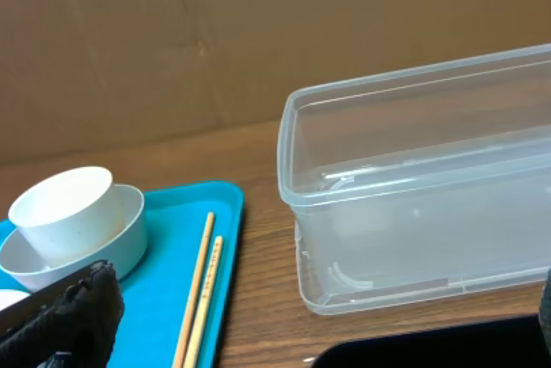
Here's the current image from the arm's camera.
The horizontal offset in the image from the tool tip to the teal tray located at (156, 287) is 146 mm left.
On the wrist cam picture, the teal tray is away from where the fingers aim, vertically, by 206 mm down.
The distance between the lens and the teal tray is 368 mm.
